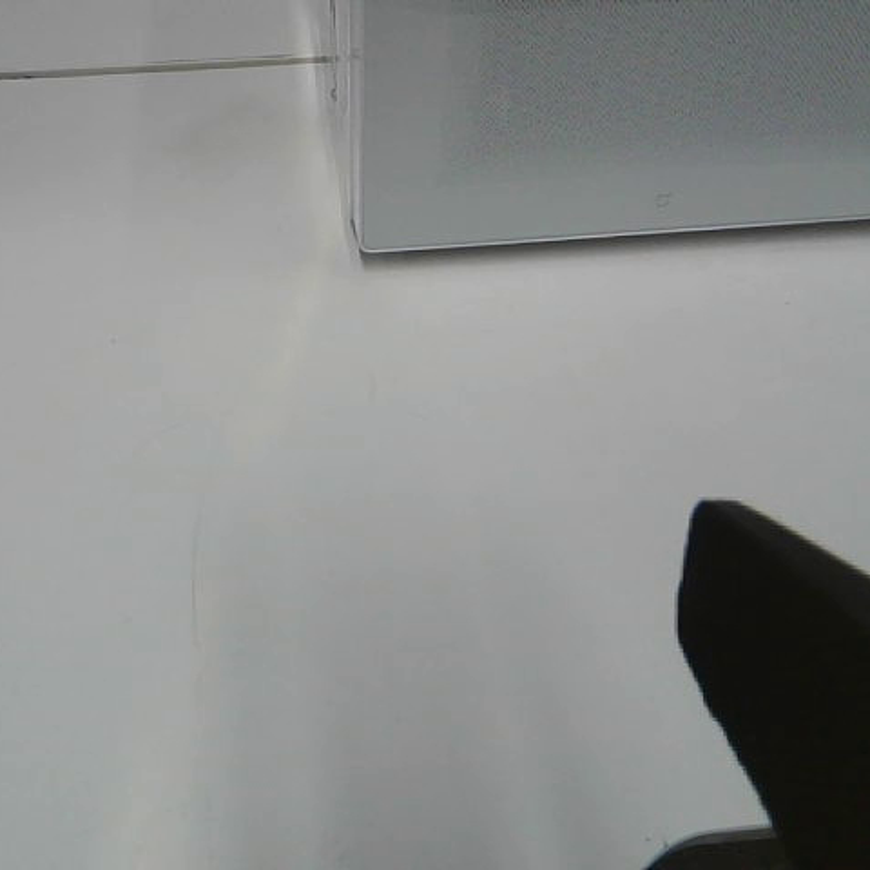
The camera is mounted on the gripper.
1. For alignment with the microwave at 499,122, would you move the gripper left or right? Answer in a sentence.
The side of the gripper that the microwave at 499,122 is on is the right.
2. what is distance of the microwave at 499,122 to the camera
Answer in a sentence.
Looking through the camera, the microwave at 499,122 is about 47.2 centimetres away.
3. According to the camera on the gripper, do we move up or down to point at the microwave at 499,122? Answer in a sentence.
To aim directly at the microwave at 499,122, the end effector must shift, in its own camera frame, up.
